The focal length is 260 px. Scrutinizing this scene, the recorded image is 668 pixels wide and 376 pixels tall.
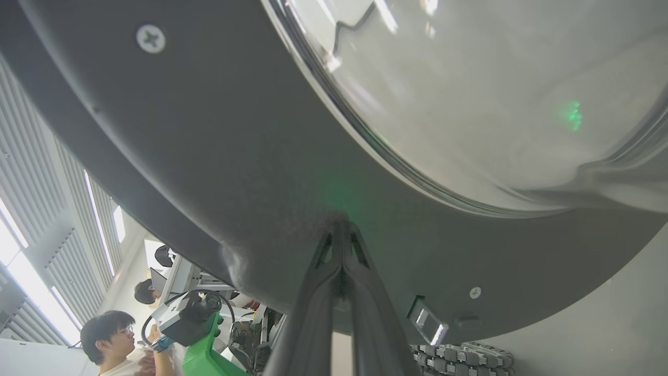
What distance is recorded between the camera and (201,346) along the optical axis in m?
0.40
